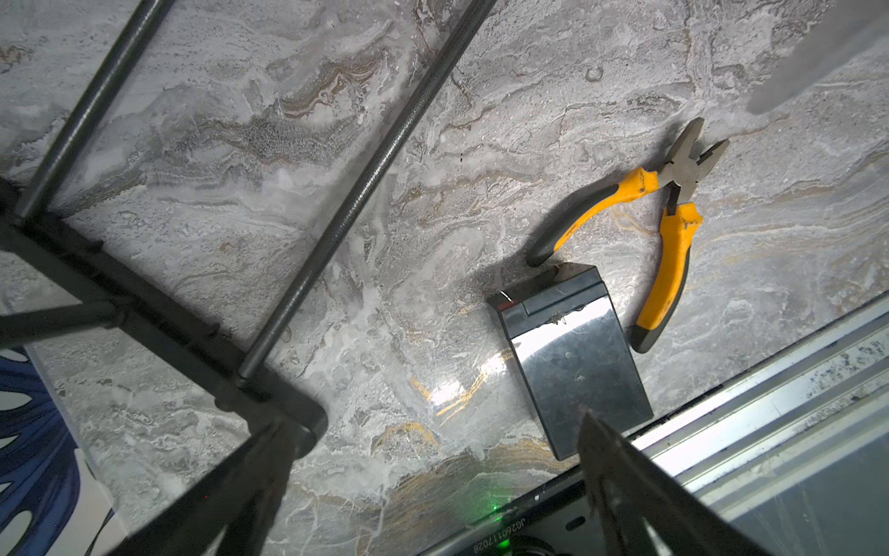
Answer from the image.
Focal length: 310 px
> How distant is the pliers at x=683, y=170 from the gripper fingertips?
24.5cm
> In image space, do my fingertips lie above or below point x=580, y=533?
above
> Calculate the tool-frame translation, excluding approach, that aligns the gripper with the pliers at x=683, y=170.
right 17.7cm / up 4.2cm
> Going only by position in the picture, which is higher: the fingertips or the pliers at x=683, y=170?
the pliers at x=683, y=170
